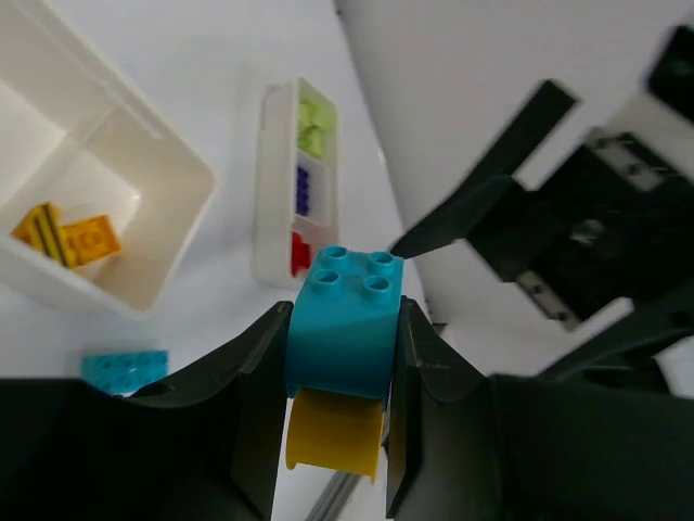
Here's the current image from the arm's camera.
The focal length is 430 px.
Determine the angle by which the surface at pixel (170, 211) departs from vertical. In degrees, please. 6 deg
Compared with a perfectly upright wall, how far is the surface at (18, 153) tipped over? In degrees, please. 90 deg
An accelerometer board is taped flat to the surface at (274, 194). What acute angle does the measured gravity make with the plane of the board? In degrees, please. 4 deg
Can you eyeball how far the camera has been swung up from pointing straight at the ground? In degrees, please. 58 deg
